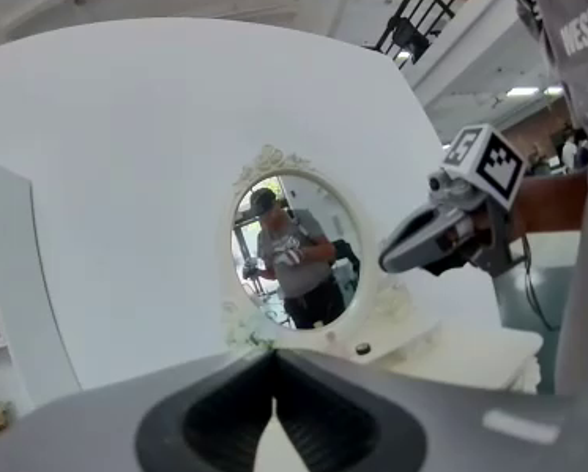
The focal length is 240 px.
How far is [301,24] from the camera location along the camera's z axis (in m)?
3.659

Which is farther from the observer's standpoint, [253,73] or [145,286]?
[253,73]

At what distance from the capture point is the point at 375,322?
78.6cm

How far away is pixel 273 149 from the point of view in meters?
0.796

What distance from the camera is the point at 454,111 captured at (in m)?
3.289

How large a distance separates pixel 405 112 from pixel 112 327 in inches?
57.81

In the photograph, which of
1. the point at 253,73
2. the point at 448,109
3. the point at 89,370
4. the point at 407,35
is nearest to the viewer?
the point at 89,370

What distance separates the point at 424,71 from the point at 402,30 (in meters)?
0.712

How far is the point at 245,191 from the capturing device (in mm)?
774

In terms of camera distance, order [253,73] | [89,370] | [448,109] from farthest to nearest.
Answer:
[448,109]
[253,73]
[89,370]

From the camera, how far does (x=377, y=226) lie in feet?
2.804

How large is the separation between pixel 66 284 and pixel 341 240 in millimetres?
987

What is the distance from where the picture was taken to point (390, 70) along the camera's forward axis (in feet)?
3.426

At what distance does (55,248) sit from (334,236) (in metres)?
1.009

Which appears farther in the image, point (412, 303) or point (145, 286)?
point (412, 303)

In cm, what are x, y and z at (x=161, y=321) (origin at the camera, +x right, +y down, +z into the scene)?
(-42.4, 28.1, 67.3)

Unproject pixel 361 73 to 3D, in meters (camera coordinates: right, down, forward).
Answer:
(0.335, -0.759, 0.982)

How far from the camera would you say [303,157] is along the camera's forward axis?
826 millimetres

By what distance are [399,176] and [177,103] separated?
905 millimetres

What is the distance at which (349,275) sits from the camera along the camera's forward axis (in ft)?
2.723

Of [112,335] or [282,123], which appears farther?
[282,123]

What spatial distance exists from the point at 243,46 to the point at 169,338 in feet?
3.959

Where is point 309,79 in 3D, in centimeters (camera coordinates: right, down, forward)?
(7.9, -65.8, 89.9)
